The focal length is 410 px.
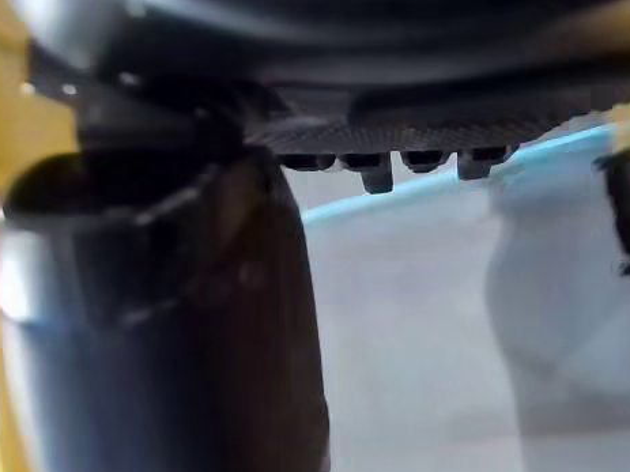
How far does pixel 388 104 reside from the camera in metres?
0.061

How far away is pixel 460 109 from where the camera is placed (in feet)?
0.204

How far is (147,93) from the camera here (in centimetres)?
5.6

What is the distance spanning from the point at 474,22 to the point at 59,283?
0.053 meters

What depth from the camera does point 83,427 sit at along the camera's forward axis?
0.142 feet

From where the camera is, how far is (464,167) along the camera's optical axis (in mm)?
95

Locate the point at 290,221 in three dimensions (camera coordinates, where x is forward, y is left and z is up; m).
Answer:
(0.062, 0.003, 0.002)

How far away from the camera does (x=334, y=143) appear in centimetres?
7.7

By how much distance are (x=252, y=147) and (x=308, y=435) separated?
0.136 feet

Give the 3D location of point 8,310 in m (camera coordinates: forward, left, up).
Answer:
(0.043, 0.029, -0.007)

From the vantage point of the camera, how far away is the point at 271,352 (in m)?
0.053

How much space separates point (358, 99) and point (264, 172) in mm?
17

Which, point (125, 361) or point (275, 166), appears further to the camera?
point (275, 166)

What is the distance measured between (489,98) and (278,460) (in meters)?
0.058

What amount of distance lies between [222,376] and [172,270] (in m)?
0.014

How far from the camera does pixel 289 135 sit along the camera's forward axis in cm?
7.2

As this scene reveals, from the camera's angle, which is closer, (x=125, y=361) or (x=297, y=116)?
(x=125, y=361)

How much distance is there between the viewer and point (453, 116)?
0.209 ft

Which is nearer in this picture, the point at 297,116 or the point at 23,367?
the point at 23,367

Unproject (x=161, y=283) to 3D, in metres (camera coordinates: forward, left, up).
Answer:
(0.042, 0.015, -0.005)

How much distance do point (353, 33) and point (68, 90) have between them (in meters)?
0.038
